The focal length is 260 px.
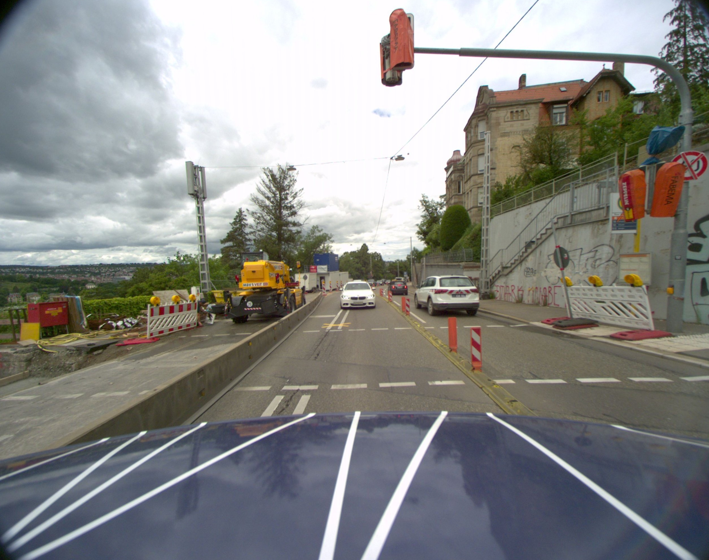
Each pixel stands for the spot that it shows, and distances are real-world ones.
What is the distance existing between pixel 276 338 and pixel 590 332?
26.4 feet

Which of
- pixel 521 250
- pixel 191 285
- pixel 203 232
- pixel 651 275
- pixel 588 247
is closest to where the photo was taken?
pixel 651 275

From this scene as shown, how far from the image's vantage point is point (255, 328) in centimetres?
965

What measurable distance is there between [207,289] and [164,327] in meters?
9.66

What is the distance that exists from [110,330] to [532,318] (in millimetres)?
14378

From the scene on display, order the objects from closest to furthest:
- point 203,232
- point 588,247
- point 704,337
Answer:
1. point 704,337
2. point 588,247
3. point 203,232

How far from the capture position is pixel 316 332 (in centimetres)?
845

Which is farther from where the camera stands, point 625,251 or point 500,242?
point 500,242

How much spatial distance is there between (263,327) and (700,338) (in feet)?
38.7

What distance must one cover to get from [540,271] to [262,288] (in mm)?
11544

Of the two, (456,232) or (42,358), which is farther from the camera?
(456,232)

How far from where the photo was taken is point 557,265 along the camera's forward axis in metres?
7.01

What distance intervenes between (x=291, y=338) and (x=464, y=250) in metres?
16.6

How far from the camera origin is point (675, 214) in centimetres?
482

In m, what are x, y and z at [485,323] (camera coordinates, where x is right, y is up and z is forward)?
(4.69, -1.57, 9.11)

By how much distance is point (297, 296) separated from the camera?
38.4 feet

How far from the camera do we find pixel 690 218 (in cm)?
612

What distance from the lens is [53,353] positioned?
6768 mm

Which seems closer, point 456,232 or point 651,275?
point 651,275

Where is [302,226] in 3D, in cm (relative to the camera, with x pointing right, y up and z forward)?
(-698, 728, 3511)

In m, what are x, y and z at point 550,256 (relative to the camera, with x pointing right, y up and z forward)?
(8.12, 0.98, 10.51)

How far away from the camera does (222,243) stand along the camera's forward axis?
34053 mm

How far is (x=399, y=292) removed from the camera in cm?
2390
